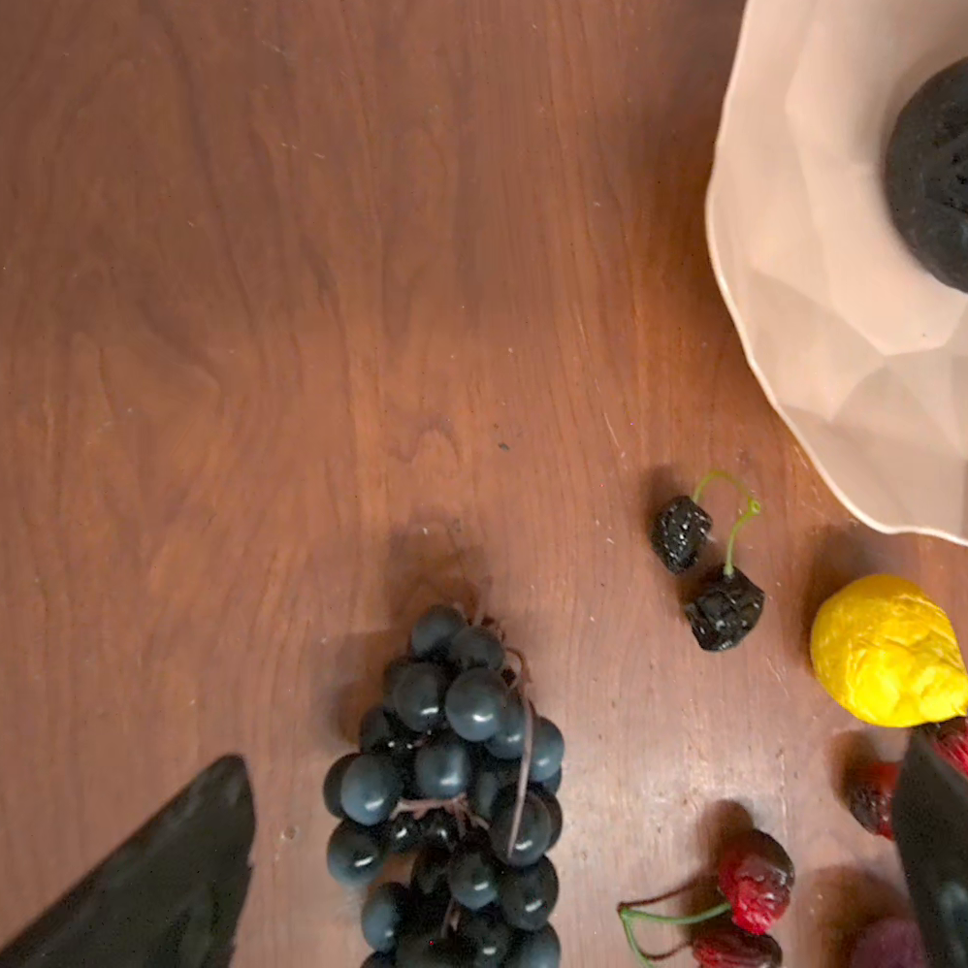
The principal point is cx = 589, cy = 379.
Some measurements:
With x right, y up, z forward as the camera axes, give the position of the yellow lemon relative to the gripper's fingertips in inches.
(4.6, -1.5, 6.0)
